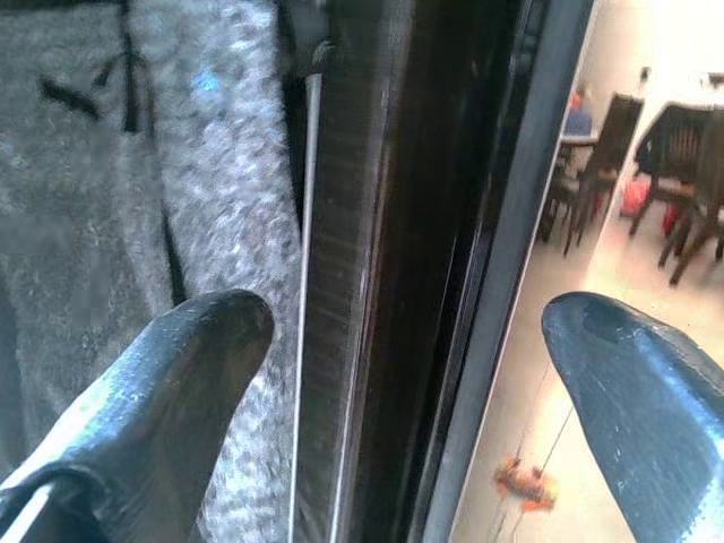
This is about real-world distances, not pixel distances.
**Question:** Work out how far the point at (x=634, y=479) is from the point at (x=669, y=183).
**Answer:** approx. 15 cm

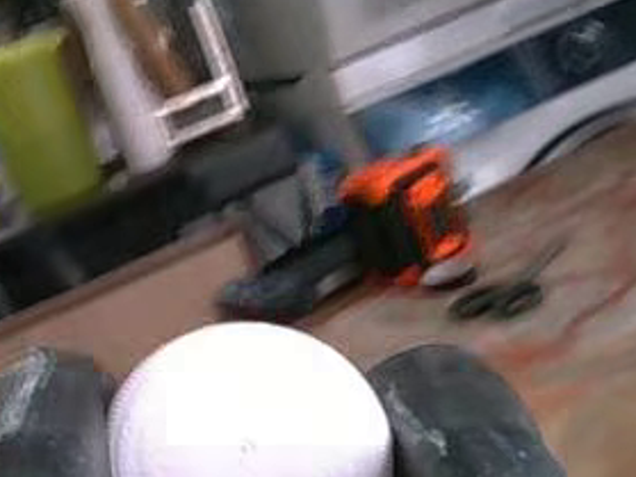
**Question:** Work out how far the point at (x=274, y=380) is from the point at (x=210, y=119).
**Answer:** approx. 105 cm

